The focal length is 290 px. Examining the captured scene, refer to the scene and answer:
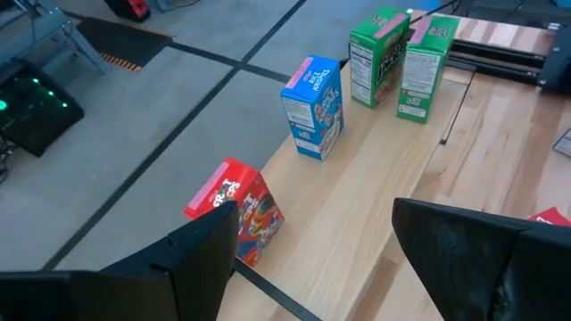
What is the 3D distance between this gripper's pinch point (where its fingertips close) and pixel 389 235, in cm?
26.3

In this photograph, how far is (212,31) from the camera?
101.41 inches

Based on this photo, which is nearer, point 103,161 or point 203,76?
point 103,161

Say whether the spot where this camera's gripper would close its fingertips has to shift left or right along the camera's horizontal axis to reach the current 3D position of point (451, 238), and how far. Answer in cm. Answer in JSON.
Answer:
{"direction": "right", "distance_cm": 3.2}

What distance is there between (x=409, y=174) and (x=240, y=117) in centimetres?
165.6

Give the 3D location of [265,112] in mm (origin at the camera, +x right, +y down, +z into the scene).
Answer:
(-152, -333, 1907)

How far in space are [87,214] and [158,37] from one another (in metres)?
1.78

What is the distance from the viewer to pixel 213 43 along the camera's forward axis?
2474mm

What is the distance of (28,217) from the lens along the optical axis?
1813 millimetres

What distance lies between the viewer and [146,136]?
2.00 meters

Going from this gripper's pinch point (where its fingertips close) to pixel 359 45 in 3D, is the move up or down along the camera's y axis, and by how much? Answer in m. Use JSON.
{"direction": "up", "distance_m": 0.173}

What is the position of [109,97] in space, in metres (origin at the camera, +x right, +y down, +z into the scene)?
(-1.461, -0.536, 2.334)

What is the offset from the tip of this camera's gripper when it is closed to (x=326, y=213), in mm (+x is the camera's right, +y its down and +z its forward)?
(38, 45, 261)

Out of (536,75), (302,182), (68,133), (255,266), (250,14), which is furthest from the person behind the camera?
(250,14)

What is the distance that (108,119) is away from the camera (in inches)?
85.90

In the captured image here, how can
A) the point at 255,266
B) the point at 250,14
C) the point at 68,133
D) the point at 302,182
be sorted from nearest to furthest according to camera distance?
1. the point at 255,266
2. the point at 302,182
3. the point at 68,133
4. the point at 250,14

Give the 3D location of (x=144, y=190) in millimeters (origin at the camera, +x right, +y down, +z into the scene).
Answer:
(-878, 164, 1747)

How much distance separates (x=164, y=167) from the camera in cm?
181.9

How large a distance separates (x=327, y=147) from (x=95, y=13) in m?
4.01

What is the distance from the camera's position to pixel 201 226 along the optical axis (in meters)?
0.08

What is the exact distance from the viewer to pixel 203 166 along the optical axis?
69.43 inches

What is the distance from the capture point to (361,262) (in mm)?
329

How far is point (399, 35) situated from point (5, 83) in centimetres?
252.4

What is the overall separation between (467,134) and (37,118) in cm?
261.9

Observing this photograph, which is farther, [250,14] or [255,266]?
[250,14]

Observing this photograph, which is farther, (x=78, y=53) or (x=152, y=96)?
(x=78, y=53)

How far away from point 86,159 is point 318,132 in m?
2.19
